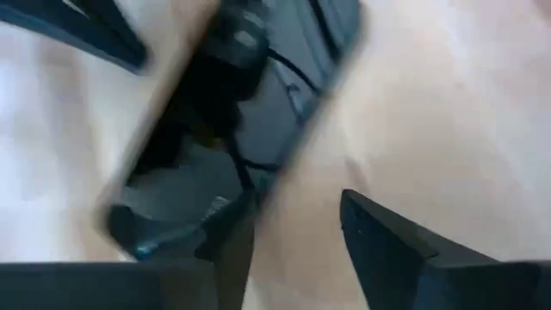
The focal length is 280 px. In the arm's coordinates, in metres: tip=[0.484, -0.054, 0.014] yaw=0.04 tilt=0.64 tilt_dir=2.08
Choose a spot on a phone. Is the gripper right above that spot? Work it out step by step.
Phone: pixel (232, 112)
Going straight down, the gripper lands at: (308, 204)
Gap right in the image ≈ -0.034 m
Gap up in the image ≈ 0.043 m
Image right, in the arm's axes = (cos(yaw), sin(yaw)) = (cos(0.04), sin(0.04)) = (0.999, 0.040)
Image up, in the arm's axes = (-sin(yaw), cos(yaw)) = (-0.040, 0.999)
Move = gap right * image right + gap up * image up = -0.034 * (0.999, 0.040) + 0.043 * (-0.040, 0.999) = (-0.036, 0.042) m
New position = tip + move = (0.484, -0.054) + (-0.036, 0.042) = (0.448, -0.012) m
Distance to move = sqrt((-0.036)^2 + 0.042^2) = 0.055 m
Lined up (within 0.02 m)? 0.055 >= 0.02, so no
